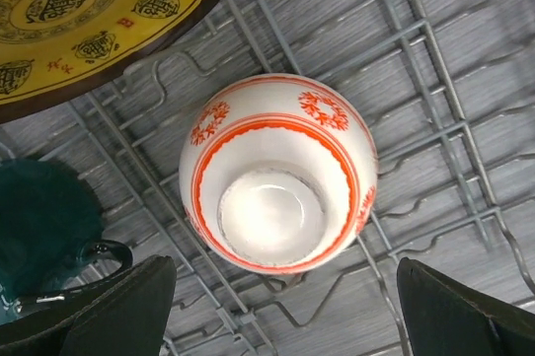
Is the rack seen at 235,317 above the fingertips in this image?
Nope.
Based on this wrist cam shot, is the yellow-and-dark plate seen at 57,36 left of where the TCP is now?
Yep
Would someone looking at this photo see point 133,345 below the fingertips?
Yep.
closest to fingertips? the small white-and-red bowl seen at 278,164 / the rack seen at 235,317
It's the small white-and-red bowl.
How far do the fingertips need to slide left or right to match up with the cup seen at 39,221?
Roughly 5.5 in to the left.
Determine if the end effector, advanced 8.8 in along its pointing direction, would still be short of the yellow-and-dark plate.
Nope
